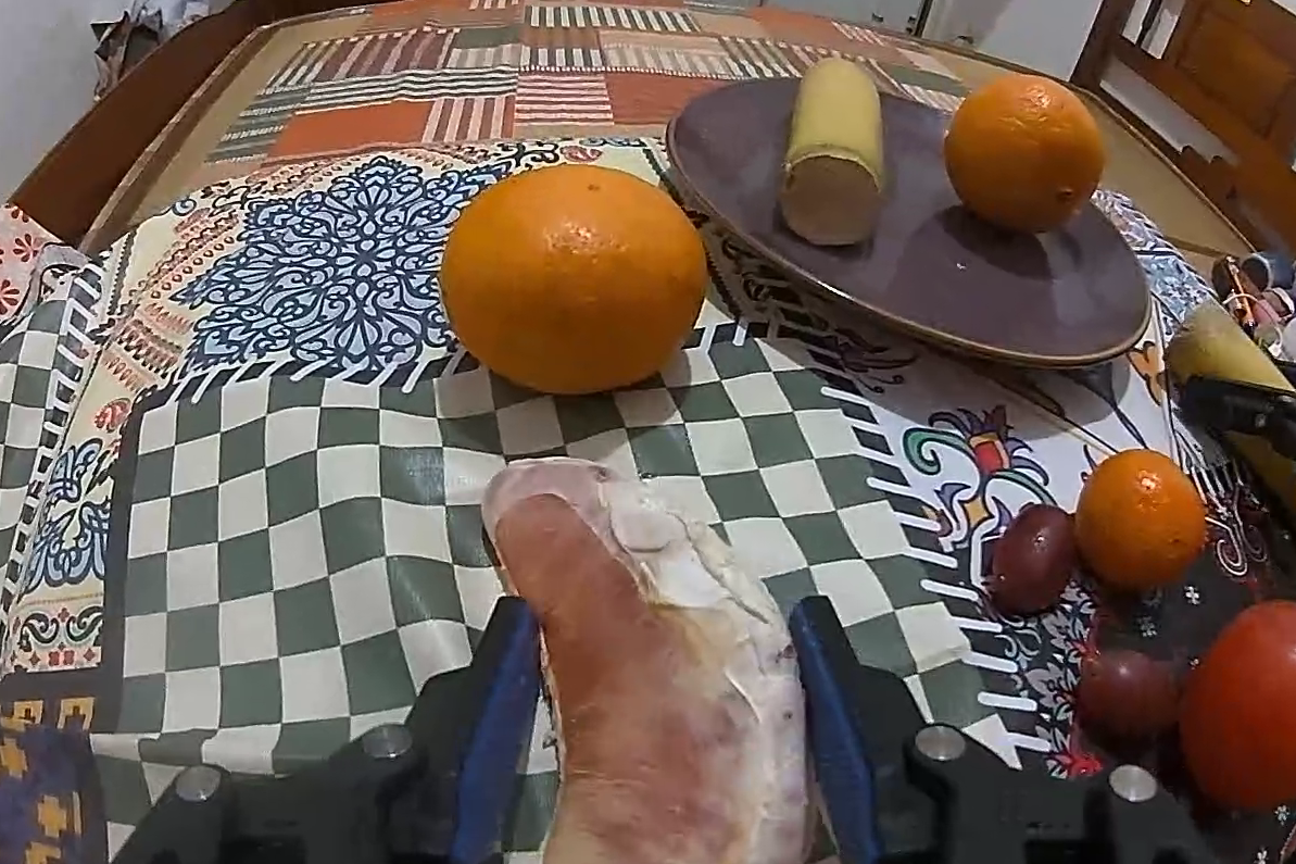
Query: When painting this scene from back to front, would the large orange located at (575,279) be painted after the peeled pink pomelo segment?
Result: no
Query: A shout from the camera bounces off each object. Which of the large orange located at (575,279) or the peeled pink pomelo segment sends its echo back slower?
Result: the large orange
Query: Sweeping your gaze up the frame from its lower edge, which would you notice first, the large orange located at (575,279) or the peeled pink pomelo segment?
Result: the peeled pink pomelo segment
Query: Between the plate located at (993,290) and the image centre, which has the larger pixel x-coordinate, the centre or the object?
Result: the object
